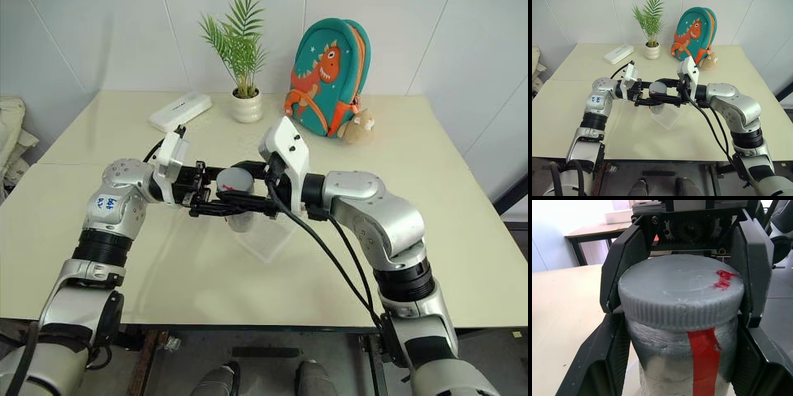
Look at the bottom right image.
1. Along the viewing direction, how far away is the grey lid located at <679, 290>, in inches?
2.4 inches
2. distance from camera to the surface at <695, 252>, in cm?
12.6 centimetres
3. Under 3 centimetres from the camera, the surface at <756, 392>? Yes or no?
No
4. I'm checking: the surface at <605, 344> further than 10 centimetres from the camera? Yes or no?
No
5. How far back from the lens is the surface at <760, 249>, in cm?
6.8 centimetres
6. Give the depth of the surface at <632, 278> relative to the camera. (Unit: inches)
2.8 inches
